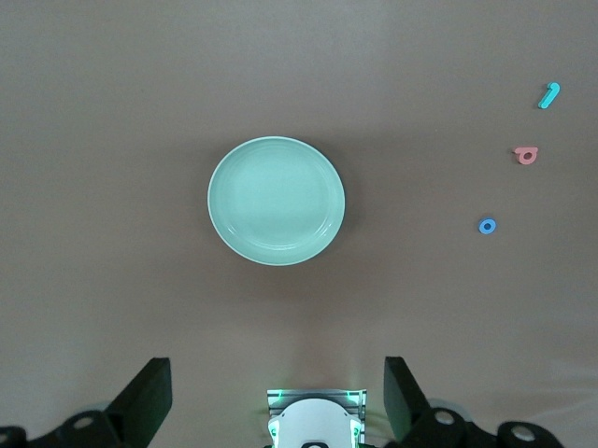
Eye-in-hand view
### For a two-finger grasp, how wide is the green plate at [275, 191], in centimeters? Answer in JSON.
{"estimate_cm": 19.6}

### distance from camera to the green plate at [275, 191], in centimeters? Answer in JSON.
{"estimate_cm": 53.9}

